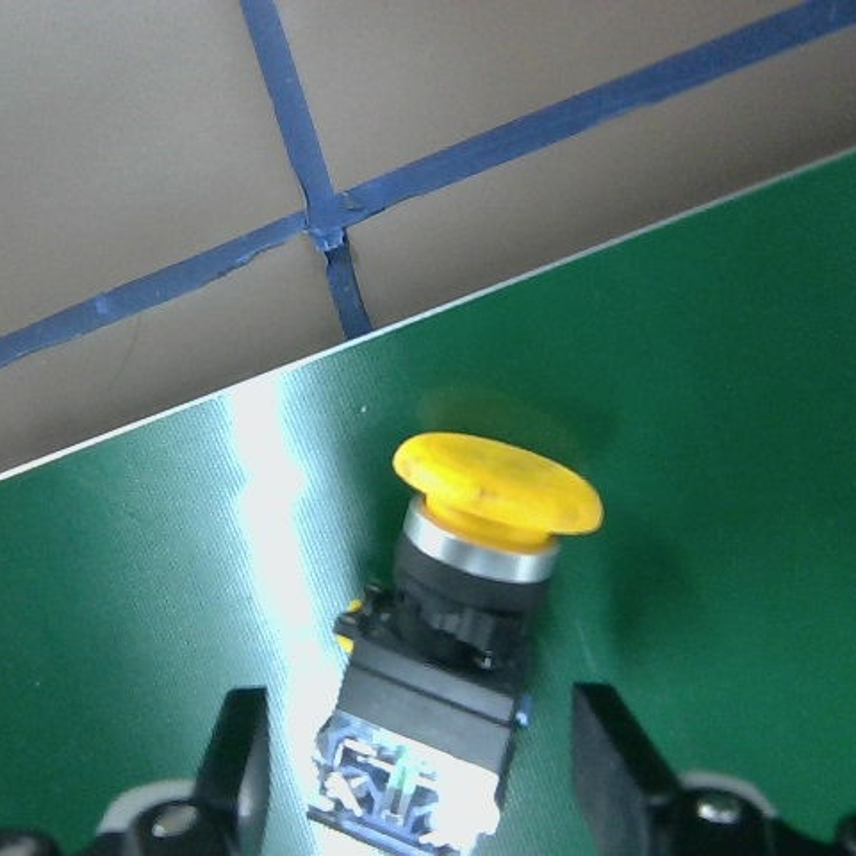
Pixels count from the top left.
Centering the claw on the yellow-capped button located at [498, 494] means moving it 1.4 cm right and 4.7 cm up.
